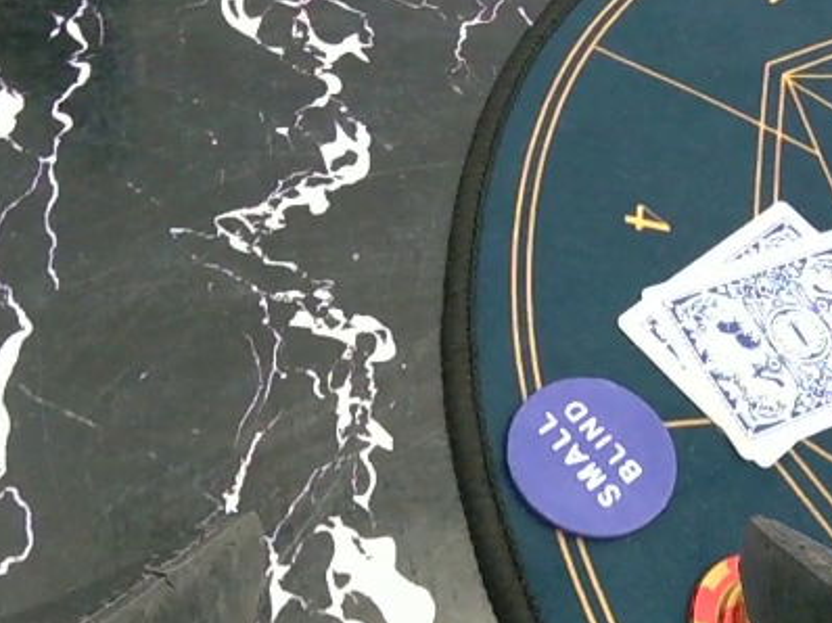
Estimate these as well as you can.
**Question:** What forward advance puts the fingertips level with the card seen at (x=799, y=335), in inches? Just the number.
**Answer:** 4.4

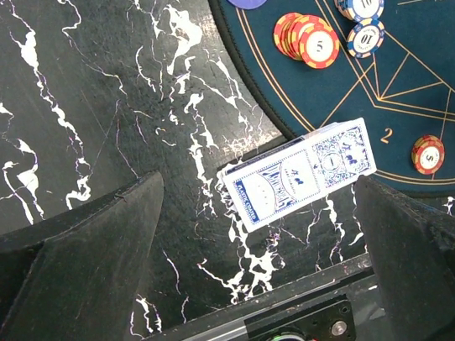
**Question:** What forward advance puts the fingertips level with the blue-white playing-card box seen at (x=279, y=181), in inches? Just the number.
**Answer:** 3.8

